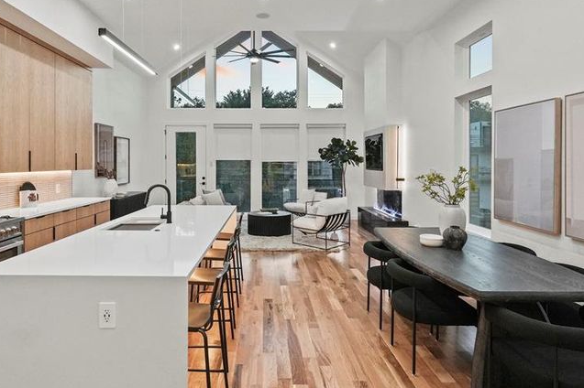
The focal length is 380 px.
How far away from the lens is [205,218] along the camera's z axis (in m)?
3.72

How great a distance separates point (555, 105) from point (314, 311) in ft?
9.01

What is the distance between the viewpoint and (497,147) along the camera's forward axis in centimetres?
411

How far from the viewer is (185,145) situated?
8.86m

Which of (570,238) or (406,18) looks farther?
(406,18)

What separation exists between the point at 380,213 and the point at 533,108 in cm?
411

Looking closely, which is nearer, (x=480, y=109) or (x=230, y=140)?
(x=480, y=109)

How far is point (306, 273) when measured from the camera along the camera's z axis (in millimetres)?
5038

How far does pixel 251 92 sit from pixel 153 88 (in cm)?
232

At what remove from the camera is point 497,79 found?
163 inches

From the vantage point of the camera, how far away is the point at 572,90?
3.13m

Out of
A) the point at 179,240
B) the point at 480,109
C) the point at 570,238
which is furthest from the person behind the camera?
the point at 480,109

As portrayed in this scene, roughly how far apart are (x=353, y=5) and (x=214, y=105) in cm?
472

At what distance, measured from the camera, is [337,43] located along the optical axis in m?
7.50

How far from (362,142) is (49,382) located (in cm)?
803

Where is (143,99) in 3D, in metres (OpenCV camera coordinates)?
(-3.47, -2.21, 8.49)

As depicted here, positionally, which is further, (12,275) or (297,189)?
(297,189)

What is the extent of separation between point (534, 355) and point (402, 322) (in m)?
1.38

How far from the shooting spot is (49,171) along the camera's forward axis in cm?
458

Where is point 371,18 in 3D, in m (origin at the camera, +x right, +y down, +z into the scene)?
(1.13, -2.53, 5.37)

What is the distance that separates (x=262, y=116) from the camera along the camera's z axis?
8856 millimetres

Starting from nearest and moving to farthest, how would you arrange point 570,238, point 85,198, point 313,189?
point 570,238 → point 85,198 → point 313,189

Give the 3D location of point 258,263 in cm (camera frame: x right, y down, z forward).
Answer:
(-50, 97, 548)
